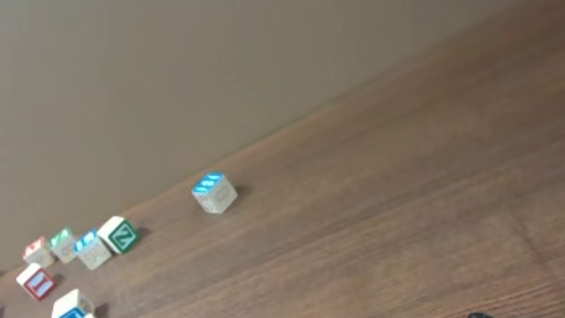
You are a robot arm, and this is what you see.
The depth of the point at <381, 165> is 469 mm.
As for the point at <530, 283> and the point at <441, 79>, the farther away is the point at <441, 79>.
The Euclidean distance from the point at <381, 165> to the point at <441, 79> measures 130 mm.
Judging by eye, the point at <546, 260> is 315 mm from the camera.
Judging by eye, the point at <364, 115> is 560 mm from the camera.
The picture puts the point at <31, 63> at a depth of 578 mm.
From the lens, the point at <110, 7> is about 557 mm away.
